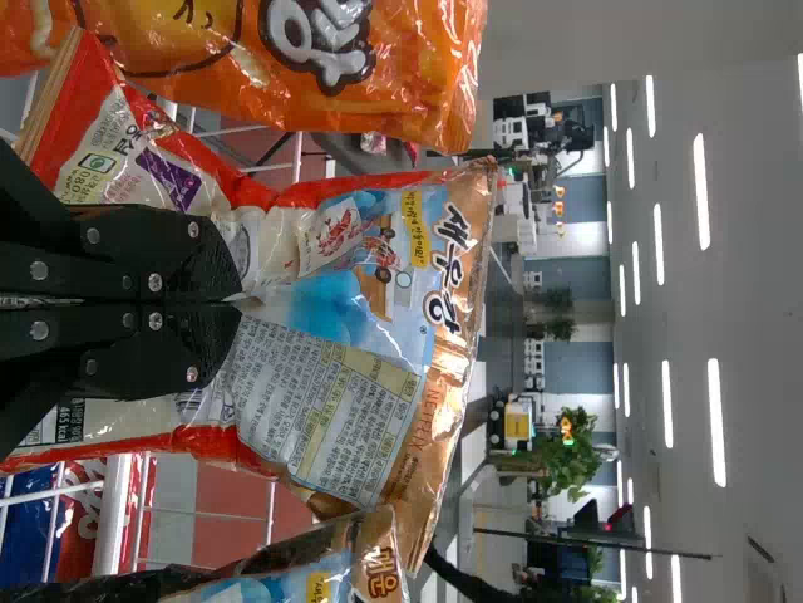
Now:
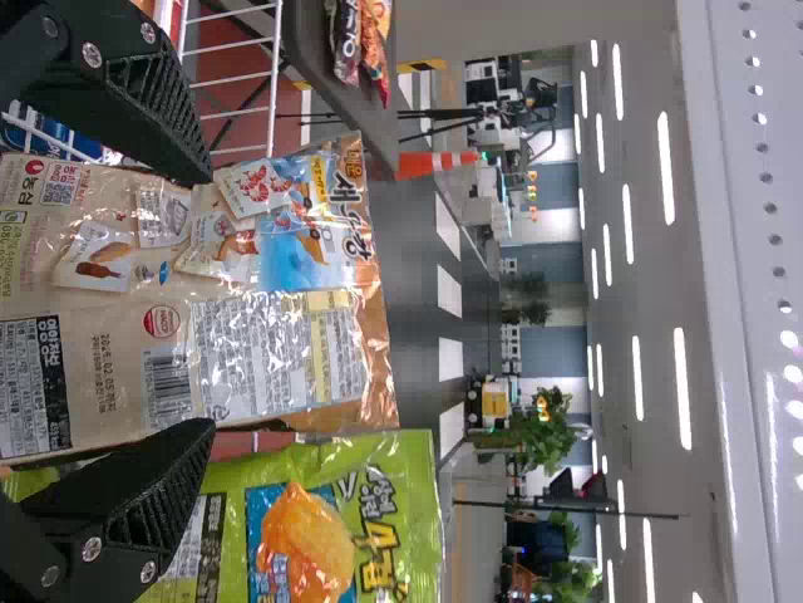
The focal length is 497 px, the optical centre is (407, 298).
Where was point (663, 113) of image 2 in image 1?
[699, 135]
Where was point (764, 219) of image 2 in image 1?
out of view
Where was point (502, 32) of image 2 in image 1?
[536, 69]
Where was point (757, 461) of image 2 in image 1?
out of view
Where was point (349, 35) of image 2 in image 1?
hidden
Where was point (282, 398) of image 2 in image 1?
out of view
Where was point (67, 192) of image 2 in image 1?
out of view
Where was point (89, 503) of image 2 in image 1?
on the gripper
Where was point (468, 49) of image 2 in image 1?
[500, 86]
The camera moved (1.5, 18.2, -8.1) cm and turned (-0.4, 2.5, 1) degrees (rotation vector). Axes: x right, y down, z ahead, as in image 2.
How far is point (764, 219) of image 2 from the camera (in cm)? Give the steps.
Same point in image 1: out of view, so can't triangulate
Depth ≈ 24.0 cm
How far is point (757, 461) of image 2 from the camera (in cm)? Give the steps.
Same point in image 1: out of view, so can't triangulate
Depth ≈ 22.2 cm
